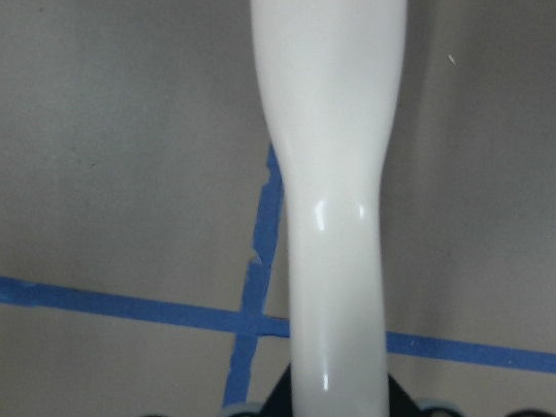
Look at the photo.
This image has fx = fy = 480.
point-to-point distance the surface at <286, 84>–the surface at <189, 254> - 9.0 cm
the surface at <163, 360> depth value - 20.2 cm
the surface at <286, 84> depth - 12.4 cm
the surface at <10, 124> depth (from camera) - 17.4 cm
